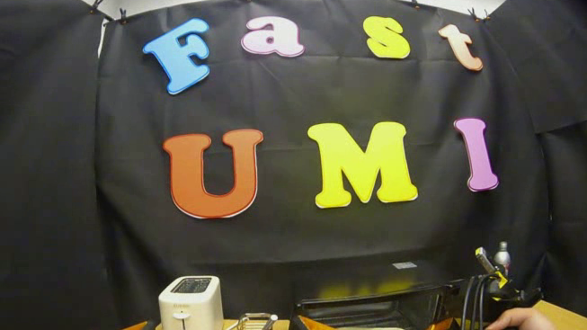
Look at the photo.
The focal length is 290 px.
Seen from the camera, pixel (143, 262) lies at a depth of seventy-three centimetres.
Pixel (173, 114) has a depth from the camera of eighty-six centimetres.
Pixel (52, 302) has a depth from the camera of forty-five centimetres.
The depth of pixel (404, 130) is ninety-two centimetres.
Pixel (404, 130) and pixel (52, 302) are one hundred twenty centimetres apart.
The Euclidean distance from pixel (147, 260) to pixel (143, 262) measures two centimetres.
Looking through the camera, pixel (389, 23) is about one hundred three centimetres away.
